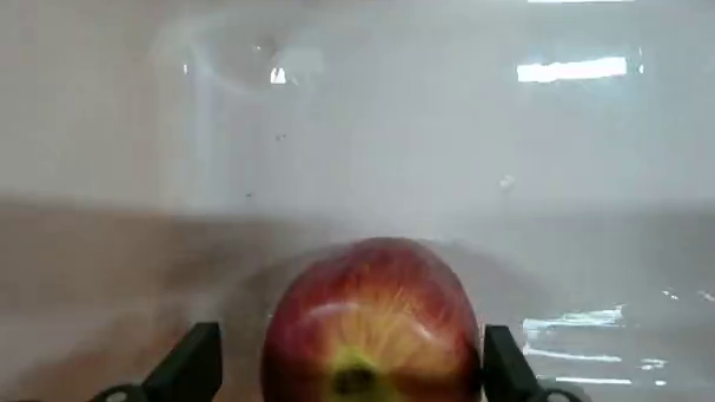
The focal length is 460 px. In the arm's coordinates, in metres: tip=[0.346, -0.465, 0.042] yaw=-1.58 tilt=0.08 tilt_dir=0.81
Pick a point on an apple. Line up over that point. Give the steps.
Apple: at (371, 349)
Spot straight below the gripper: (354, 332)
Gap right in the picture: about 0.008 m
Gap up in the picture: about 0.005 m (measured parallel to the ground, though from here the point appears below the landing spot)
Picture right, in the arm's axes = (cos(yaw), sin(yaw)) = (cos(-1.58), sin(-1.58)) = (-0.009, -1.000)
Picture up, in the arm's axes = (-sin(yaw), cos(yaw)) = (1.000, -0.009)
Move = gap right * picture right + gap up * picture up = 0.008 * (-0.009, -1.000) + 0.005 * (1.000, -0.009) = (0.005, -0.008) m
New position = tip + move = (0.346, -0.465) + (0.005, -0.008) = (0.351, -0.473) m
Length of the move = sqrt(0.005^2 + (-0.008)^2) = 0.009 m
Lined up before the move (within 0.02 m)? 0.009 < 0.02, so yes
